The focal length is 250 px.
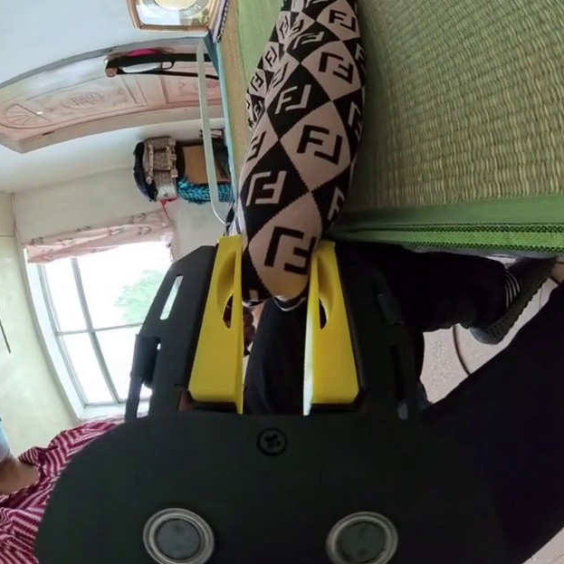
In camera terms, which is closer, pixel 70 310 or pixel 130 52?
pixel 130 52

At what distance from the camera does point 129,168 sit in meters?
2.51

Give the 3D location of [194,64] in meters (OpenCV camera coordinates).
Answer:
(-0.478, -1.155, 0.982)

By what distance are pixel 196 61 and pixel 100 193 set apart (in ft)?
8.07

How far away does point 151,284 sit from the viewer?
3.10 meters

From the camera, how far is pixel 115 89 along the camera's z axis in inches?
44.02

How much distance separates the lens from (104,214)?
2566 mm

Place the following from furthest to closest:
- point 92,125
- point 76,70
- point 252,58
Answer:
point 92,125 → point 76,70 → point 252,58

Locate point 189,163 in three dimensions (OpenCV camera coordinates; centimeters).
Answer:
(-91.5, -114.3, 219.3)

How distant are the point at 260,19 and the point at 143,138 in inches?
84.13

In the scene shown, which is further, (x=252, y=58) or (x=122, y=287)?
(x=122, y=287)

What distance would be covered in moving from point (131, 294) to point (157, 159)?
1.93 metres

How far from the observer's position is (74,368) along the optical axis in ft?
10.31

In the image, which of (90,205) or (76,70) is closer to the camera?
(76,70)

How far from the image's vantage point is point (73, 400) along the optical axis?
3146 mm

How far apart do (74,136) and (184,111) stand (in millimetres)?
1020

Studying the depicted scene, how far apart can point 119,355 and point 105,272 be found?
1.29 m

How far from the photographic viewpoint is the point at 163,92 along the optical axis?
1.38m

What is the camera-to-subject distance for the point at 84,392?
328.5 cm

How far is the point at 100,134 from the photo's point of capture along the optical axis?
62.63 inches

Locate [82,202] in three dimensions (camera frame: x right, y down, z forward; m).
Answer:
(-2.479, -0.900, 2.432)

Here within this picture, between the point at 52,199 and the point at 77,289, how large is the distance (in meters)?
1.27

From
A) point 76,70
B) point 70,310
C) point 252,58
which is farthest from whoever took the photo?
point 70,310
